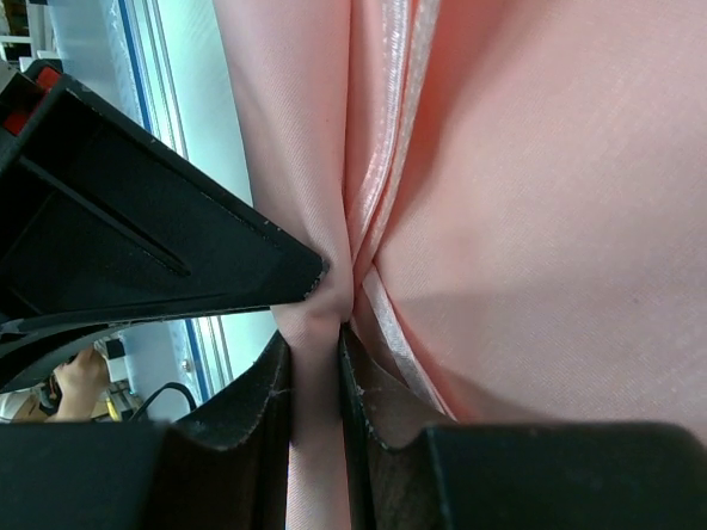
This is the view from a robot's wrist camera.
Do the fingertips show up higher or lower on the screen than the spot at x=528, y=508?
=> higher
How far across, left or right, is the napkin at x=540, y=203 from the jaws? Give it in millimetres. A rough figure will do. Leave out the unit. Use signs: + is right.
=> 42
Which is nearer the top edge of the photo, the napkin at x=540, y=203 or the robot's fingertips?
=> the napkin at x=540, y=203
